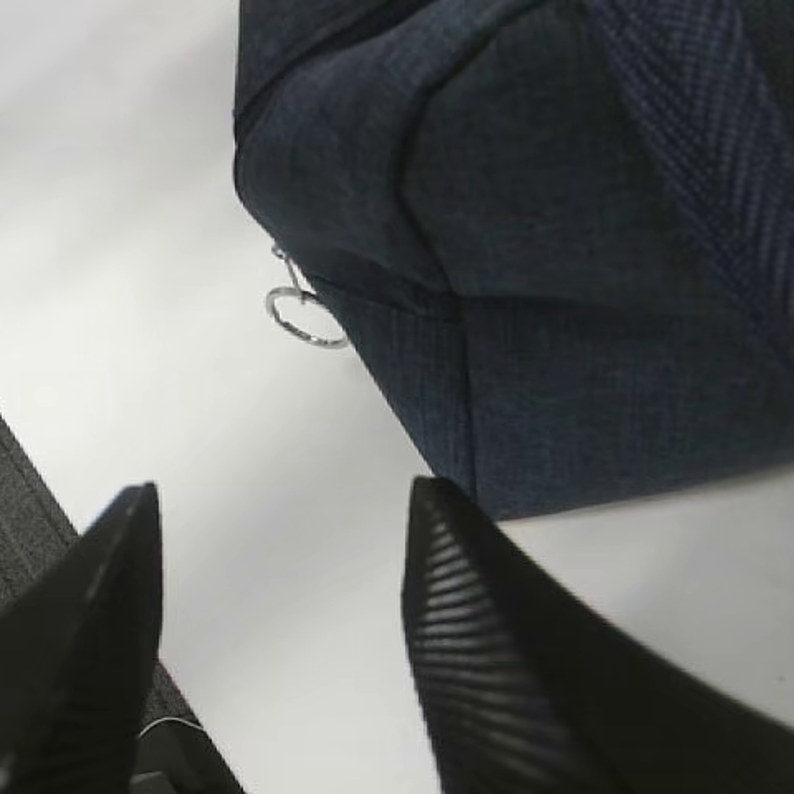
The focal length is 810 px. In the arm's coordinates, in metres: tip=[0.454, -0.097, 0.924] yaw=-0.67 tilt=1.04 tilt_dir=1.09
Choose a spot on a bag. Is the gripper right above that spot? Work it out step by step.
Bag: at (533, 197)
Spot straight below the gripper: (432, 716)
Gap right in the image ≈ 0.046 m
Gap up in the image ≈ 0.050 m
Image right, in the arm's axes = (cos(yaw), sin(yaw)) = (cos(-0.67), sin(-0.67)) = (0.784, -0.621)
Image up, in the arm's axes = (-sin(yaw), cos(yaw)) = (0.621, 0.784)
Move = gap right · image right + gap up · image up = 0.046 · (0.784, -0.621) + 0.050 · (0.621, 0.784) = (0.067, 0.011) m
Target = tip + move = (0.454, -0.097) + (0.067, 0.011) = (0.521, -0.086) m
Distance to move = √(0.067² + 0.011²) = 0.068 m
Lined up (within 0.02 m)? 0.068 ≥ 0.02, so no
